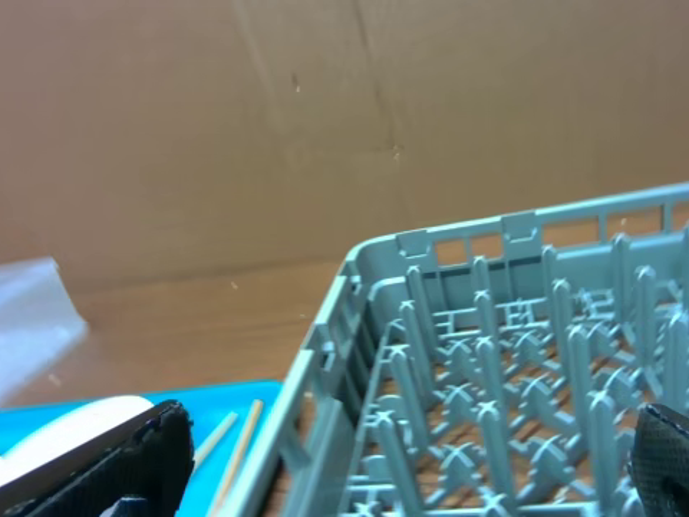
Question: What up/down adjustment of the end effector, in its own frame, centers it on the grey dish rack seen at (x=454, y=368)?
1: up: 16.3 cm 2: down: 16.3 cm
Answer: 2

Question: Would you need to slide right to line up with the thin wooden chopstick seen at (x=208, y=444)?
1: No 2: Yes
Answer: 1

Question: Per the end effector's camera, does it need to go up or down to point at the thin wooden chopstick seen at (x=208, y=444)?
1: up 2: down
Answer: 2

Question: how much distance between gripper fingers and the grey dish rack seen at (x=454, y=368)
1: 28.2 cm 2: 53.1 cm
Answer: 1

